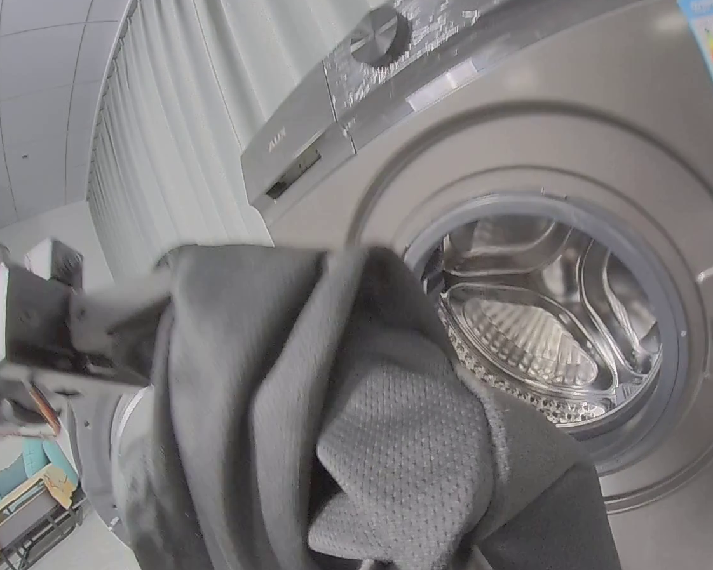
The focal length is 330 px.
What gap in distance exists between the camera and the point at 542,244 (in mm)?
506

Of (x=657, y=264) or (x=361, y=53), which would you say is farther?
(x=361, y=53)

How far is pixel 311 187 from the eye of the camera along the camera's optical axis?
41.0 cm

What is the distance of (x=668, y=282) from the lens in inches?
7.32

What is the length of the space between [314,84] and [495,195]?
0.241 meters

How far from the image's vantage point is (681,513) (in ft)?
0.613

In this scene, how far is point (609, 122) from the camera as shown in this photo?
0.190m

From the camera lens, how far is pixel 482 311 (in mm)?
629

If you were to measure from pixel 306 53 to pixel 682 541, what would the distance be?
141.6 centimetres

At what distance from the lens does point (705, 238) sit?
0.161 meters

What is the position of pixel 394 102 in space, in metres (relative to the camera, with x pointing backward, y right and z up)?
(-0.297, 0.031, 0.173)

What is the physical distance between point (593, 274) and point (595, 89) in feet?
1.205

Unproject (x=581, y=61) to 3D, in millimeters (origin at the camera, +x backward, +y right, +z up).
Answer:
(-186, 152, 172)

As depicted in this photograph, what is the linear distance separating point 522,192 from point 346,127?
0.192 metres

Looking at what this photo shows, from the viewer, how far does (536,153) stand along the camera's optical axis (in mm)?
238

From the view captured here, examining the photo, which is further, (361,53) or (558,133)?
(361,53)

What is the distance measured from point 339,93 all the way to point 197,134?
1.433m

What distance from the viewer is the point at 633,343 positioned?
43.9 centimetres

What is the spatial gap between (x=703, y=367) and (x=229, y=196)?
1.578 metres

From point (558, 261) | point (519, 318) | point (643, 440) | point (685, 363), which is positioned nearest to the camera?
point (685, 363)

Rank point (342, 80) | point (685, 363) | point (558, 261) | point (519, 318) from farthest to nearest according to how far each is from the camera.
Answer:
1. point (519, 318)
2. point (558, 261)
3. point (342, 80)
4. point (685, 363)

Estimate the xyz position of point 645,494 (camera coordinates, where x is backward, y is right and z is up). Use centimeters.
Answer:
(-21.8, 30.3, -21.5)

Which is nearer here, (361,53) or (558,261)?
(361,53)
